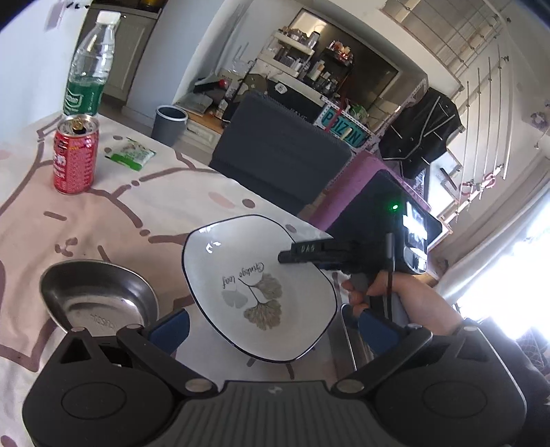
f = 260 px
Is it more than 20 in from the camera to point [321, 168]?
yes
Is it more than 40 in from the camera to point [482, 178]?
yes
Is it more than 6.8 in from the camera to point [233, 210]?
yes
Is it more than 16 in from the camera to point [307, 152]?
yes
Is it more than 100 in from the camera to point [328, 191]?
no
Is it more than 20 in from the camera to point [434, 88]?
yes
